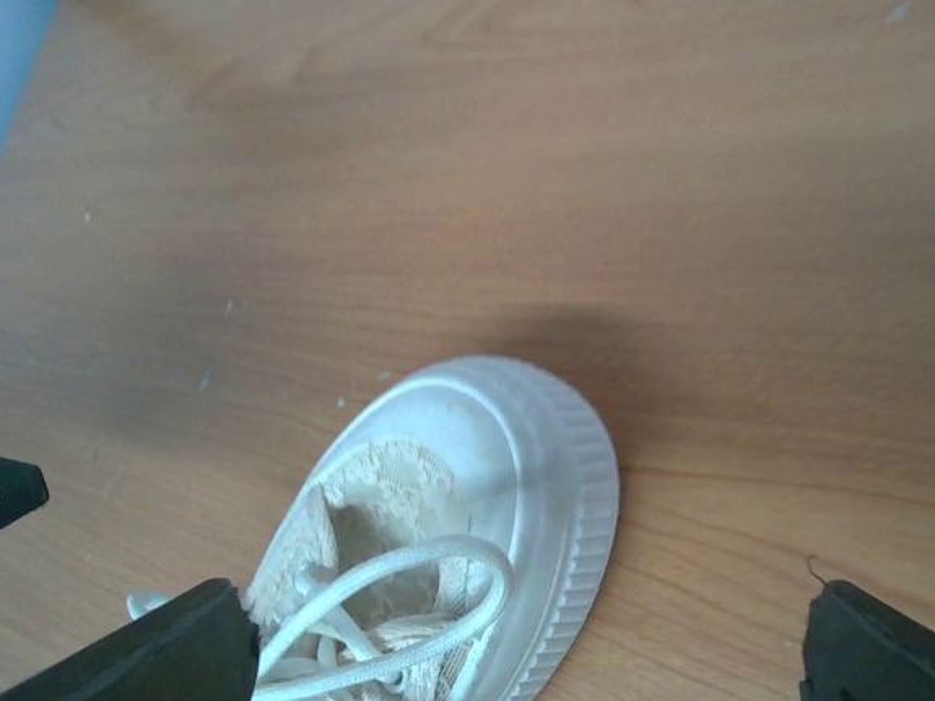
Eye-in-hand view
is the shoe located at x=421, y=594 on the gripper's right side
No
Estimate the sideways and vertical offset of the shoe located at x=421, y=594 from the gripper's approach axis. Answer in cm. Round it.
3 centimeters left; 6 centimeters down
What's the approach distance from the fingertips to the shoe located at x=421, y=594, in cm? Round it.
6 centimeters
